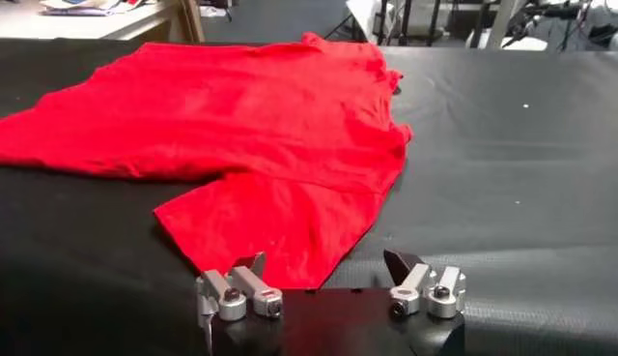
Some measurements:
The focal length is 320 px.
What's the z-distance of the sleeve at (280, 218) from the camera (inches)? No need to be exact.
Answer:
10 in
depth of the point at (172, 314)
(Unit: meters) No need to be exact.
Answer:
0.22 m
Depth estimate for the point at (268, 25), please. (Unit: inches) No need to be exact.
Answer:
154 in
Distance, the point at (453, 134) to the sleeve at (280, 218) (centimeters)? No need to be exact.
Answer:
25 cm
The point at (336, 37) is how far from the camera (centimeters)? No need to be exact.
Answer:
340 cm
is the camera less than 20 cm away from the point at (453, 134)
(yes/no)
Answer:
no
